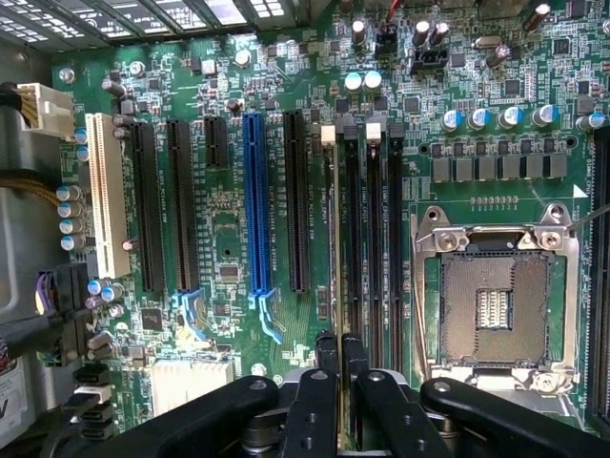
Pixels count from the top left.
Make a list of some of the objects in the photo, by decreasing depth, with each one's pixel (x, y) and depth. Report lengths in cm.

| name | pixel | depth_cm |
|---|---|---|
| black cable connector | [77, 404] | 20.5 |
| white power connector | [55, 116] | 19.2 |
| green motherboard | [416, 187] | 18.4 |

